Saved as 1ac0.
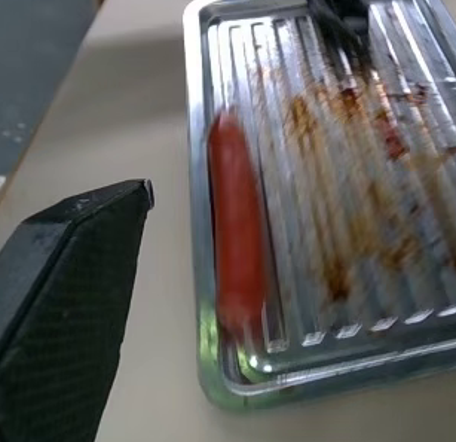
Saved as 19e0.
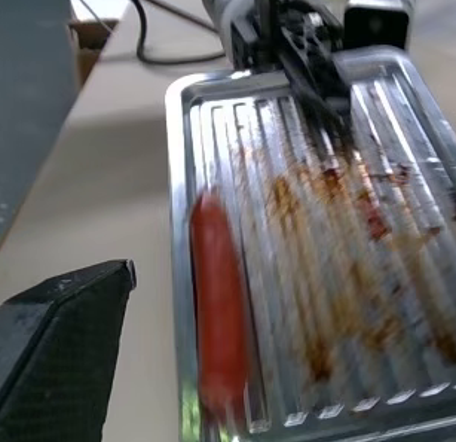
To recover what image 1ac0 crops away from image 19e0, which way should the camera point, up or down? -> up
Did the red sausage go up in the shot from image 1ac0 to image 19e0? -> no
